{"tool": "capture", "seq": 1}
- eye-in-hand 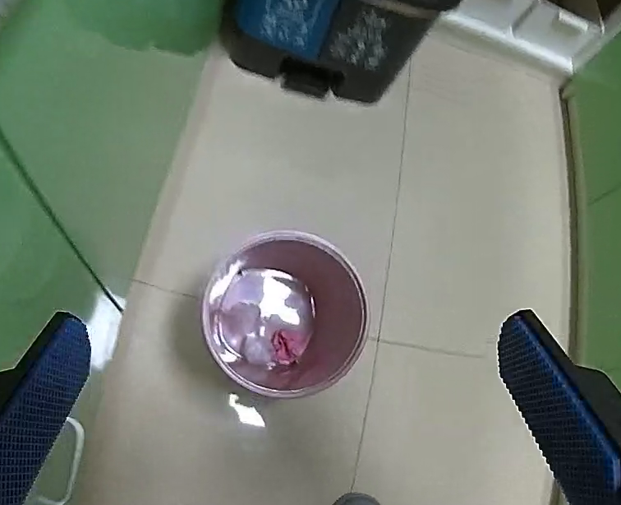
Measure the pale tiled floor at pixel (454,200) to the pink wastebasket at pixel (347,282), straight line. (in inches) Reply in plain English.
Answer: I get 19.9 in.
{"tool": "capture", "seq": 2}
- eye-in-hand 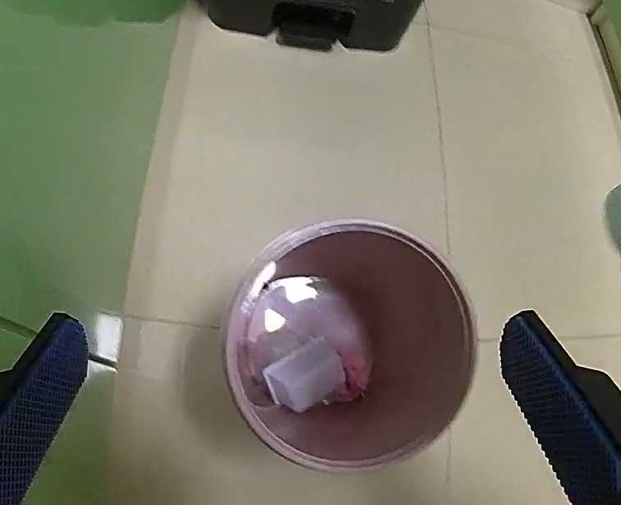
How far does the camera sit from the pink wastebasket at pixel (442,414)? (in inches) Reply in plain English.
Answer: It's 16.3 in away.
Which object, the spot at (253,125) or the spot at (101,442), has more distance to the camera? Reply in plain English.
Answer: It would be the spot at (253,125).
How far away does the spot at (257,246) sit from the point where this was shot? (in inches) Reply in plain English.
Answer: 27.9 in, roughly.
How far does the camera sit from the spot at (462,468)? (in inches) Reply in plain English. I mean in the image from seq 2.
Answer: Close to 26.3 in.
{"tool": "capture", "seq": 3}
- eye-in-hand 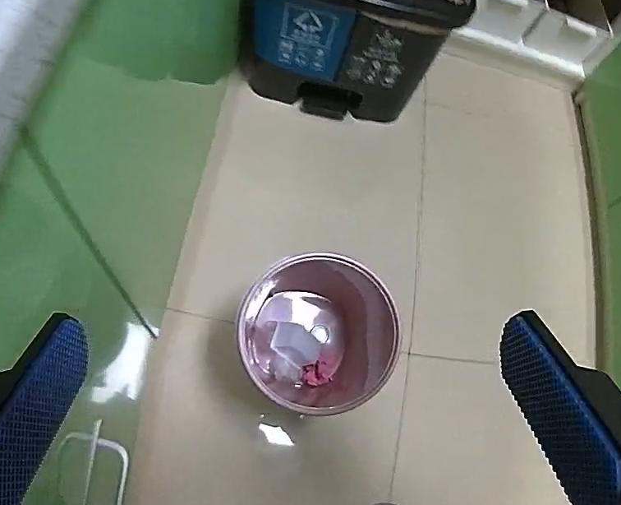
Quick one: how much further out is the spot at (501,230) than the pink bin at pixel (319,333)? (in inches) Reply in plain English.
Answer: Roughly 10.2 in farther from the camera.
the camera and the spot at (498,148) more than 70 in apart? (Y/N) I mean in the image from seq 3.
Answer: N
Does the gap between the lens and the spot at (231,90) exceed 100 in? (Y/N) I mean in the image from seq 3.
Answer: N
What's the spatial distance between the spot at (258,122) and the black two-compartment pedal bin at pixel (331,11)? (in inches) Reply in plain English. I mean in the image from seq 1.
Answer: Somewhere around 11.5 in.
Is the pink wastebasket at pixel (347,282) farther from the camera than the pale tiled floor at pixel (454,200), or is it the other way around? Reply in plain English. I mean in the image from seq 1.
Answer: The pale tiled floor, it's more distant.
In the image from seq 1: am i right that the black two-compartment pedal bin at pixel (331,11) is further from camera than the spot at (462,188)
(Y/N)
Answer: N
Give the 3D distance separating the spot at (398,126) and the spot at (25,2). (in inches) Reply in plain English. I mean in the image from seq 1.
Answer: Estimated: 38.3 in.
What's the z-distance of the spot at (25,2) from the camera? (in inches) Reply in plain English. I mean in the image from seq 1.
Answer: The camera is 7.6 in from the spot at (25,2).
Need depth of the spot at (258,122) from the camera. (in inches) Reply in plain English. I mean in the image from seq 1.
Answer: I'd estimate 39.9 in.
